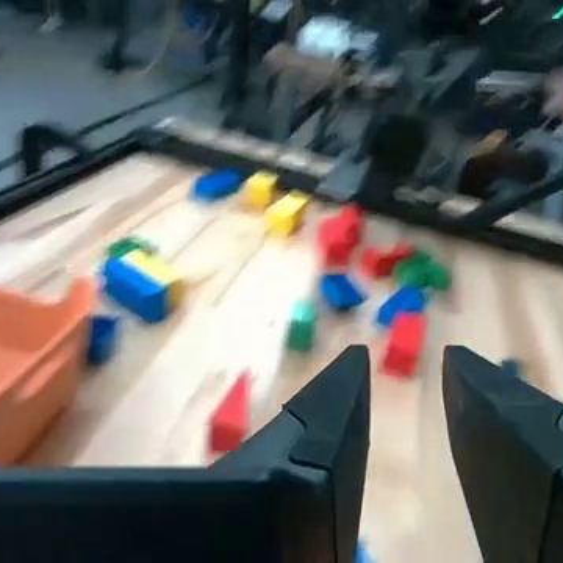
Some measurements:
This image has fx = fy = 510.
Input: What's the remaining forward stroke to the red block located at (405,343)?
Output: 12.3 in from the fingertips.
Input: What's the remaining forward stroke to the blue block located at (405,302)?
Output: 15.3 in from the fingertips.
Input: how far left or right do the fingers have to go to be in line with the blue block located at (405,302)
Output: Just about 1.5 in right.
Input: gripper to the red block located at (405,343): go left or go right?
Output: That's right.
